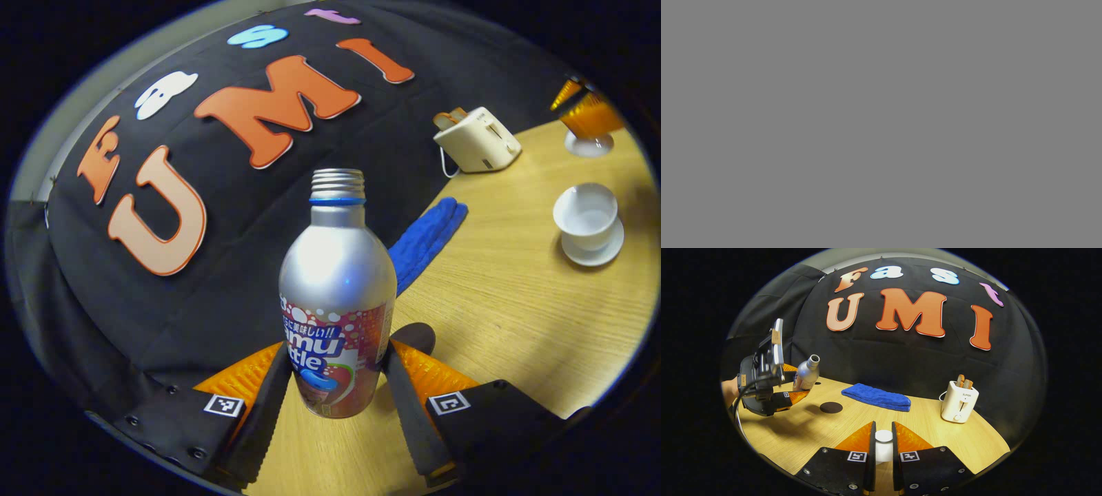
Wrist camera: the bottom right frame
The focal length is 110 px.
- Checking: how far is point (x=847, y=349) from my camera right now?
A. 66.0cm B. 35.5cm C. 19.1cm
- A
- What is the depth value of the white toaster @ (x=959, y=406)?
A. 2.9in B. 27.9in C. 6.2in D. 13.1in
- D
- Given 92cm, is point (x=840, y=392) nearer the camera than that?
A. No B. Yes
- B
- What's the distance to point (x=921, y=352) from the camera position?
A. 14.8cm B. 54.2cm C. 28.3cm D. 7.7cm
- B
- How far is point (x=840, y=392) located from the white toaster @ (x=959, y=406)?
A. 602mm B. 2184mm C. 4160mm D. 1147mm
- A
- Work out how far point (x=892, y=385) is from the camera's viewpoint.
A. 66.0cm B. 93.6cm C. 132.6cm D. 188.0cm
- A
